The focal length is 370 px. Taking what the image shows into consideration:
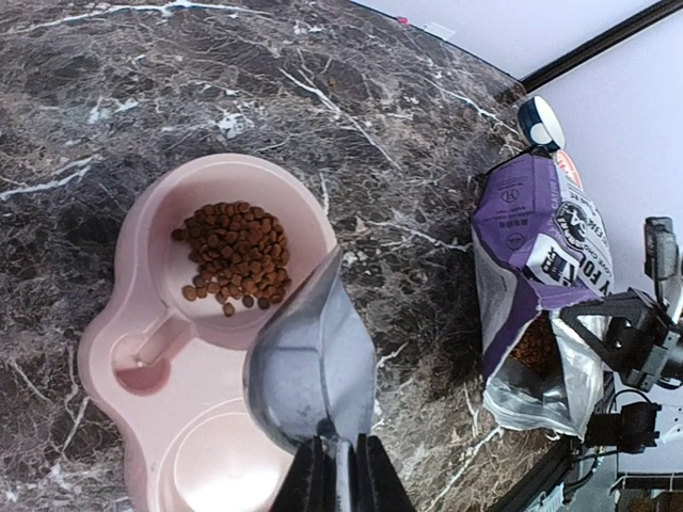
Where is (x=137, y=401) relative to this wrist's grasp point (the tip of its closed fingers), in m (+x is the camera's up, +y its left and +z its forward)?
(-0.023, 0.107, 0.075)

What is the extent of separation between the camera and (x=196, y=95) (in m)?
0.283

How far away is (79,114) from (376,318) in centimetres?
30.7

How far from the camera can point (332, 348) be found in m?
0.103

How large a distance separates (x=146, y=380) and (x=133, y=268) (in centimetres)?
6.3

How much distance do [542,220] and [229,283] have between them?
0.302 m

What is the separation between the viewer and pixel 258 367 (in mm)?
101

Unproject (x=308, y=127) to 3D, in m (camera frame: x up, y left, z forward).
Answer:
(0.125, 0.023, 0.339)

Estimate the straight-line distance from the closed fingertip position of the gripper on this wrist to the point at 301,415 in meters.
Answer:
0.016

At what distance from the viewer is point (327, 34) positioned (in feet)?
1.286

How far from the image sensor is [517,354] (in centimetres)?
36.6

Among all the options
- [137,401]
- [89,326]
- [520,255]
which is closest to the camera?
[137,401]

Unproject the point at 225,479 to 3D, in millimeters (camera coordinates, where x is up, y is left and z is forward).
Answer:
(-157, 76, 220)

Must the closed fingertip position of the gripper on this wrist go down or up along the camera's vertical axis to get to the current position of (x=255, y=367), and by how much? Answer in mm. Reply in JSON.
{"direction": "up", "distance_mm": 22}

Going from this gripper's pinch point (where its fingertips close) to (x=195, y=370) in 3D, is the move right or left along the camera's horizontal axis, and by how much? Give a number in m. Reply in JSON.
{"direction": "left", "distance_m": 0.079}

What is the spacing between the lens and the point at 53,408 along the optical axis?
0.575ft

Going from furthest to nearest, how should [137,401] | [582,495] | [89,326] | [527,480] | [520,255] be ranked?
[582,495] > [527,480] > [520,255] > [89,326] > [137,401]

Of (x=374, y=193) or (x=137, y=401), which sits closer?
(x=137, y=401)

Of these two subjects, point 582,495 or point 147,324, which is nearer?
point 147,324

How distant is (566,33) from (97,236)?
890mm

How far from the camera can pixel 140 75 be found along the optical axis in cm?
25.8

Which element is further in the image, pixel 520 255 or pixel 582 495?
pixel 582 495

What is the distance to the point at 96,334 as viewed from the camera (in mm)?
167

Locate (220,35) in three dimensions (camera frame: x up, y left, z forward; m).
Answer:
(0.222, 0.112, 0.310)

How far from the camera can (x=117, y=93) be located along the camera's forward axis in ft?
0.804

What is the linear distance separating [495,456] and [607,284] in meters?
0.241
